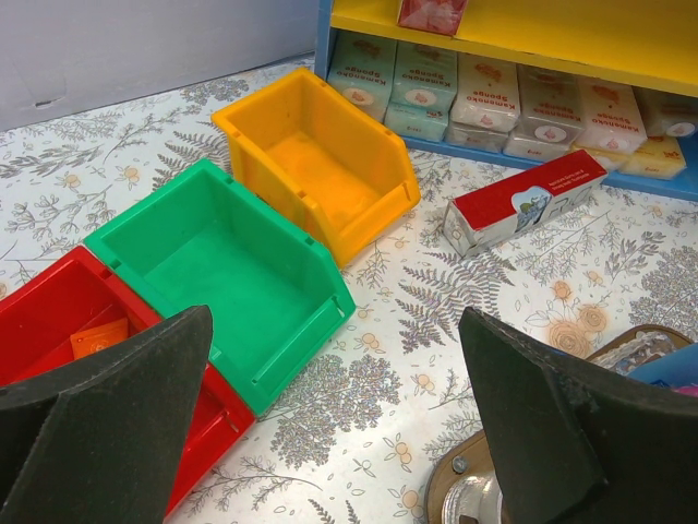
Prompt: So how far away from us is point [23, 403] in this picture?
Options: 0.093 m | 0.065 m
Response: 0.065 m

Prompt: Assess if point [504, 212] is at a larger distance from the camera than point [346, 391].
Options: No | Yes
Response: Yes

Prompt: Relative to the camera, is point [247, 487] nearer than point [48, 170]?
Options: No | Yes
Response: Yes

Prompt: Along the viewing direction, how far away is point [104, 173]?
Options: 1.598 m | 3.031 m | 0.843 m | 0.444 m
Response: 0.444 m

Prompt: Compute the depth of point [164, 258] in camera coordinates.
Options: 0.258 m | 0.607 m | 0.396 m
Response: 0.396 m

